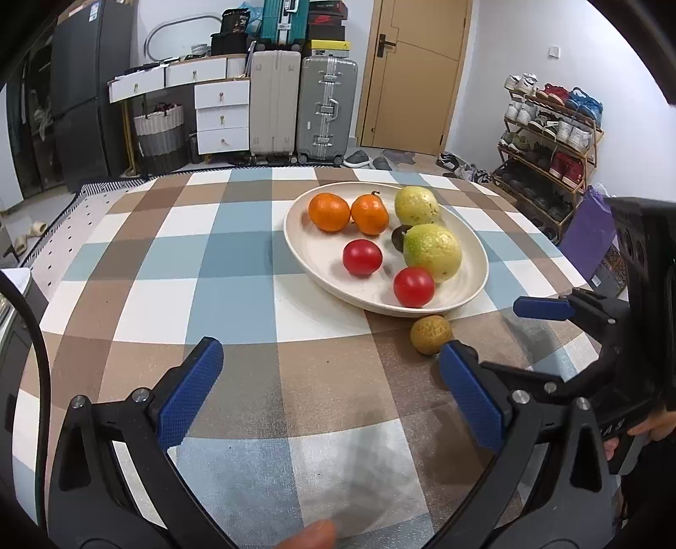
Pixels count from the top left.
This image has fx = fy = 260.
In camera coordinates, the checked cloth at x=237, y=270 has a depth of 24.8 centimeters.
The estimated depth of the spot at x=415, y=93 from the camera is 208.4 centimeters.
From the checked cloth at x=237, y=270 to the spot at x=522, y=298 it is 29.9 centimeters.
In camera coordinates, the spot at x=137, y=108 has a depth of 128.9 centimeters.
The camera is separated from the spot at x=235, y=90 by 143.0 centimeters.
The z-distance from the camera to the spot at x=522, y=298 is 21.8 centimeters.
